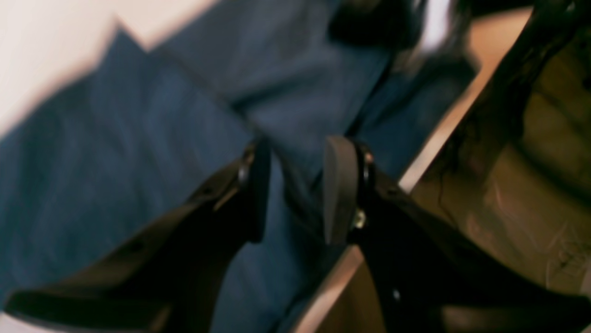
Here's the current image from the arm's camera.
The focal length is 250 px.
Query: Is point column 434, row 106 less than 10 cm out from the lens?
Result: Nope.
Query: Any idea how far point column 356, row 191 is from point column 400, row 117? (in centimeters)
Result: 17 cm.
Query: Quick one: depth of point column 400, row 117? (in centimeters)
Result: 23 cm.
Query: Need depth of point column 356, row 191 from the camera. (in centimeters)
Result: 9 cm.
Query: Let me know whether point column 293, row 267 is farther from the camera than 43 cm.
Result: Nope.
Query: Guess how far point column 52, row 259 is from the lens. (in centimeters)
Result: 16 cm.
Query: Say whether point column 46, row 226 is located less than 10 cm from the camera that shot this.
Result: Nope.
